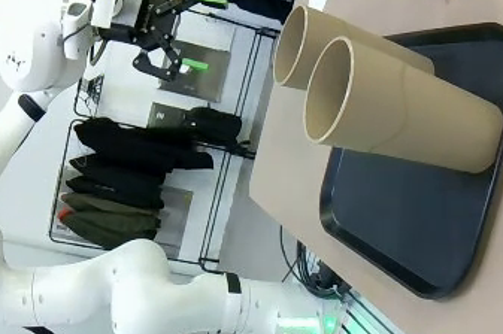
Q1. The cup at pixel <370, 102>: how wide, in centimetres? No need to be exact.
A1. 7 centimetres

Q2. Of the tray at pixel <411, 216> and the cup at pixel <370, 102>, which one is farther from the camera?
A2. the tray

